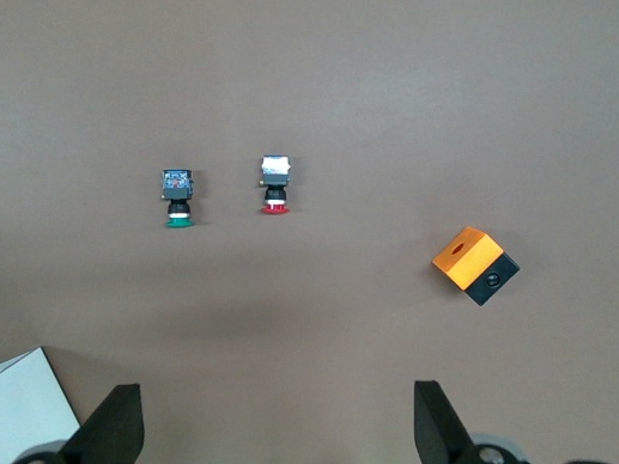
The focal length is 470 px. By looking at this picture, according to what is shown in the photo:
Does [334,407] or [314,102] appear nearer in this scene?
[314,102]

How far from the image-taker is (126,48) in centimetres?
62.6

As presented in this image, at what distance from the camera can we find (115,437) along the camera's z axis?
0.130m

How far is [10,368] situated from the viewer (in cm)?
61.3

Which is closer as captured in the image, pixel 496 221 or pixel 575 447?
pixel 496 221

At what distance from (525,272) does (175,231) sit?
1.653ft

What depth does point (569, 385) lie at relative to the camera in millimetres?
688

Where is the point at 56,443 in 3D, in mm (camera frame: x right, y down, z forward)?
(-333, 278, 610)

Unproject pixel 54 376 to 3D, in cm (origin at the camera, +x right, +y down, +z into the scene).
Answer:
(-38.1, 21.6, 69.1)

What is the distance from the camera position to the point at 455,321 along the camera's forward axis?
26.61 inches

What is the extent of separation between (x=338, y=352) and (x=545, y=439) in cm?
34.4

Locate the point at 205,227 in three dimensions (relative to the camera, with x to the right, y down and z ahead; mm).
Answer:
(-148, -6, 661)

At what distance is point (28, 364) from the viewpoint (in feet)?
2.118

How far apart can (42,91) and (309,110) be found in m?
0.373

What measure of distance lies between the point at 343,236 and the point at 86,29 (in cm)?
45.4

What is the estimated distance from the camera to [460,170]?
0.643 meters

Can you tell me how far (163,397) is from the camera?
2.296 ft

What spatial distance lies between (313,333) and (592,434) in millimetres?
450

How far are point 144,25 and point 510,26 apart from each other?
496mm

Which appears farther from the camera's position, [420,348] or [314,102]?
[420,348]

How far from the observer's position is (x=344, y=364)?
0.689 m
